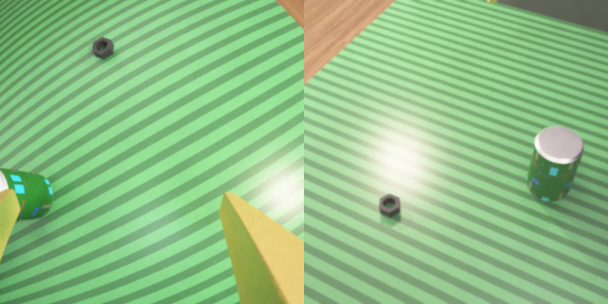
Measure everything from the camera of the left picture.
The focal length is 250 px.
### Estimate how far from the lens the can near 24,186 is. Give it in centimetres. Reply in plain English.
It's 29.2 cm away.

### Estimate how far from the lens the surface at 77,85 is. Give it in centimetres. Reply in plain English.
It's 38.4 cm away.

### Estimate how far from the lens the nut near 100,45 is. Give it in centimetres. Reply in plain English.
It's 38.3 cm away.

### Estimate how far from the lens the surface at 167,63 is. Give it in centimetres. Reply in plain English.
It's 36.2 cm away.

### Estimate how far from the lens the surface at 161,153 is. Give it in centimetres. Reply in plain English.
It's 34.0 cm away.

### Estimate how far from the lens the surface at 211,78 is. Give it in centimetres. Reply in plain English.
It's 34.5 cm away.

